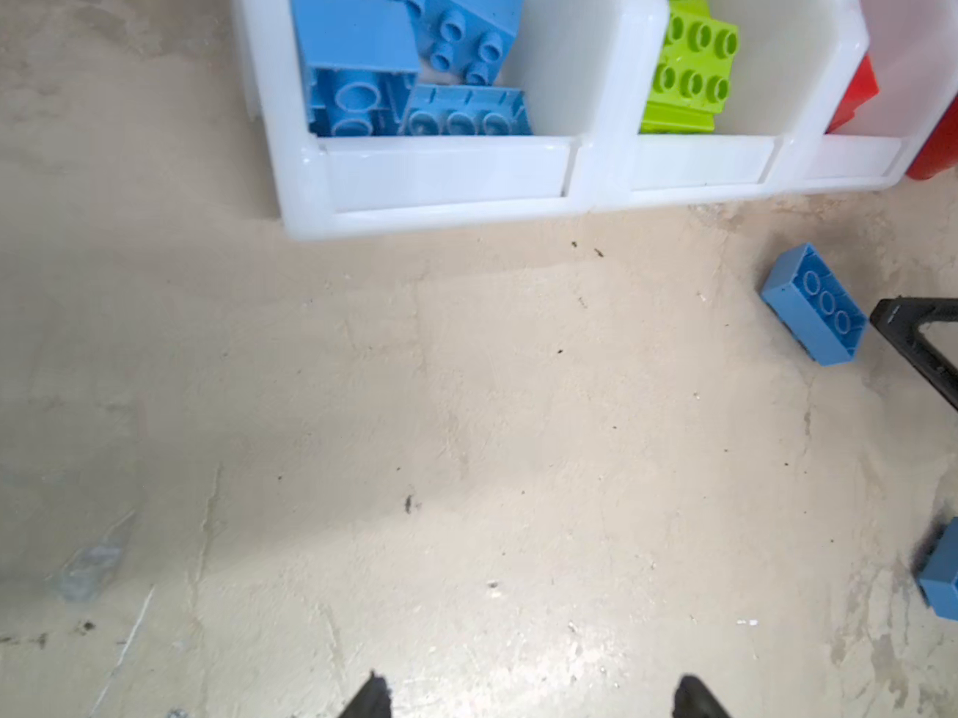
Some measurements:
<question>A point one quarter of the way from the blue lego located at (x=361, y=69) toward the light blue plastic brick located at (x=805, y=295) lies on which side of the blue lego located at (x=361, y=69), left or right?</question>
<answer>Right.</answer>
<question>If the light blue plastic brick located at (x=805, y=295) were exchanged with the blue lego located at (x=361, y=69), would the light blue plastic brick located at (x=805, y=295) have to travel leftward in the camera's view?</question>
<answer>Yes.</answer>
